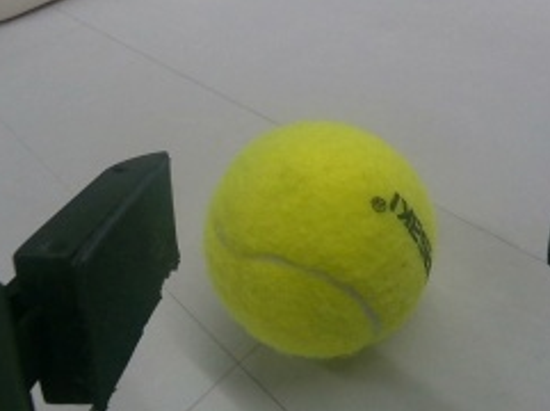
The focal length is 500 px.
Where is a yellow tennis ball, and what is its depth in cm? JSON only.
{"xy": [318, 236], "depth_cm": 11.6}
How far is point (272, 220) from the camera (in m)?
0.120
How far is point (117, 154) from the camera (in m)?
0.249
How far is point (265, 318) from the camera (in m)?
0.127
